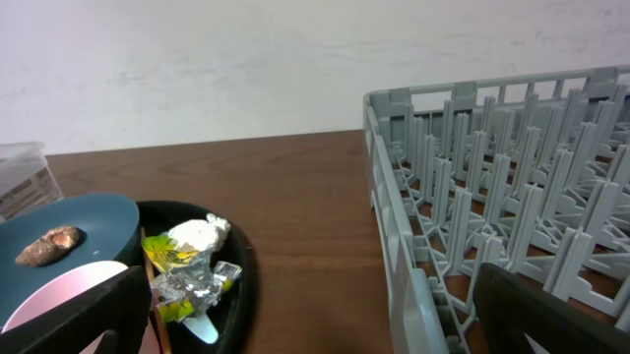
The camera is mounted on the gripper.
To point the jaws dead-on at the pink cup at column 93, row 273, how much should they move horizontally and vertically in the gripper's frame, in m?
Left by 0.157 m and down by 0.087 m.
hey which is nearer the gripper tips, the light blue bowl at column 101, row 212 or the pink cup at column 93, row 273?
The pink cup.
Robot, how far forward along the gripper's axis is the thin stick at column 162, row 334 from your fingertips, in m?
0.091 m.
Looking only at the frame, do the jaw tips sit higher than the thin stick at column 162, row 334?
Yes.
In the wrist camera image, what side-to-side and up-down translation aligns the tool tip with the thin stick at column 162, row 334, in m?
Left by 0.110 m and down by 0.133 m.
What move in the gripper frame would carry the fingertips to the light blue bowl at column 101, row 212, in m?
Left by 0.270 m, down by 0.140 m and forward by 0.273 m.
